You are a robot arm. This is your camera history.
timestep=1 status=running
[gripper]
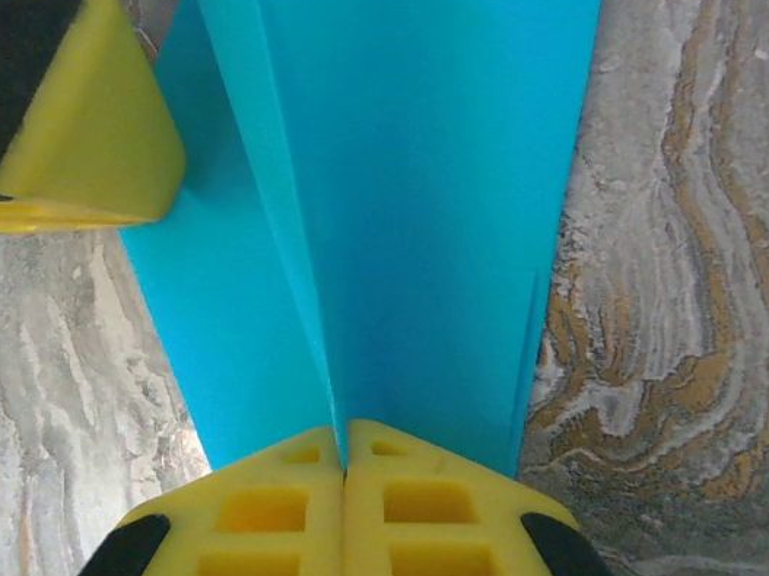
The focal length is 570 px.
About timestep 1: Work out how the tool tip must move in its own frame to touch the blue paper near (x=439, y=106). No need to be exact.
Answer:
Right by 1 inch, then up by 2 inches, then forward by 1 inch.
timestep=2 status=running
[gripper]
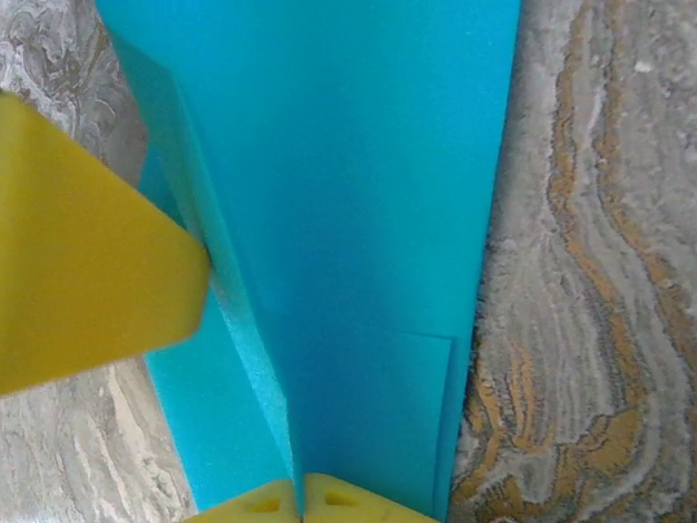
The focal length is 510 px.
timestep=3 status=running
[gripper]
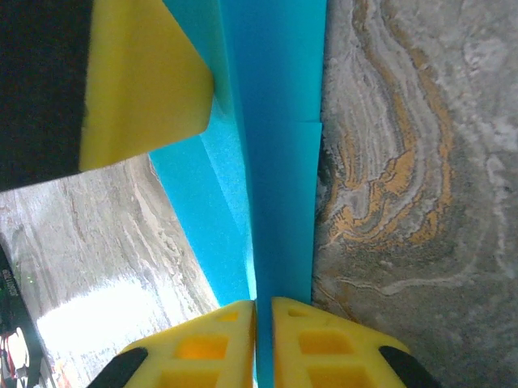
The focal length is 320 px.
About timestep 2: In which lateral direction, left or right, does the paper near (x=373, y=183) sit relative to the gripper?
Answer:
Right.
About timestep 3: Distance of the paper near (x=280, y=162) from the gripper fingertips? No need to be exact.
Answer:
2 inches.
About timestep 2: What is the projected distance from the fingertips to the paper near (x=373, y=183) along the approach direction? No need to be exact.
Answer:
1 inch.
